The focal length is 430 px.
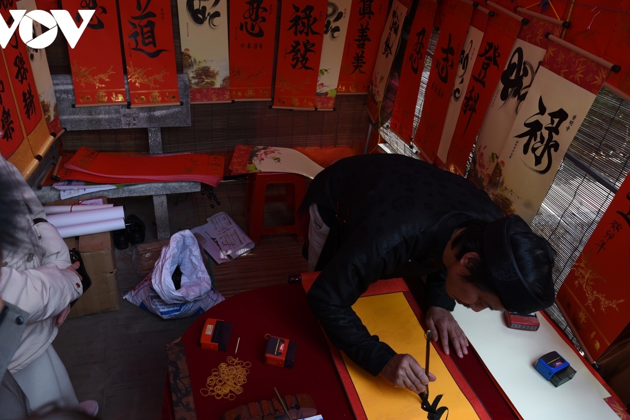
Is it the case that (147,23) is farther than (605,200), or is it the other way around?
(147,23)

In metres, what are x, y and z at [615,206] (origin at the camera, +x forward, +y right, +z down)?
(1.78, 1.21, -0.01)

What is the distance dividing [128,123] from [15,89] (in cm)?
115

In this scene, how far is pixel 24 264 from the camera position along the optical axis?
173cm

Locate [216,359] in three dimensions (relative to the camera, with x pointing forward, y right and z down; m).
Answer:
(1.70, -0.39, 0.60)

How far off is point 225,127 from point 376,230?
310cm

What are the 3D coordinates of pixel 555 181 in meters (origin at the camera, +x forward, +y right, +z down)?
(2.26, 1.24, -0.15)

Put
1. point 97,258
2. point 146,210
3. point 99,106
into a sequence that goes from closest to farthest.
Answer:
point 97,258 → point 99,106 → point 146,210

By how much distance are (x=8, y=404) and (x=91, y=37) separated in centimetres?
325

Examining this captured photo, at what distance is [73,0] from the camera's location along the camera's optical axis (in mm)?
3303

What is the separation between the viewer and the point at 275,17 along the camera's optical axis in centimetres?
387

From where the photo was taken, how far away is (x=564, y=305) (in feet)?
6.94

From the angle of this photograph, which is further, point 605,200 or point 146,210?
point 146,210

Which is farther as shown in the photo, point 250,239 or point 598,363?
point 250,239

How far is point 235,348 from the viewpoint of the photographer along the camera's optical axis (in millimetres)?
1755

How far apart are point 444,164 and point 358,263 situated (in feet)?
5.55

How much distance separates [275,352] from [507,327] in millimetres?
1098

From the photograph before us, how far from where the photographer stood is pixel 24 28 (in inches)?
115

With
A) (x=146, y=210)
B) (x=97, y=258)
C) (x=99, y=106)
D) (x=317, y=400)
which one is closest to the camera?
(x=317, y=400)

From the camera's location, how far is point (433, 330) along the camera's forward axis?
1.88 m

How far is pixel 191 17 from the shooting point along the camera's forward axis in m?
3.68

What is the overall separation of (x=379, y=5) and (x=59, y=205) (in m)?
3.27

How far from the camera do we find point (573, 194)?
215 cm
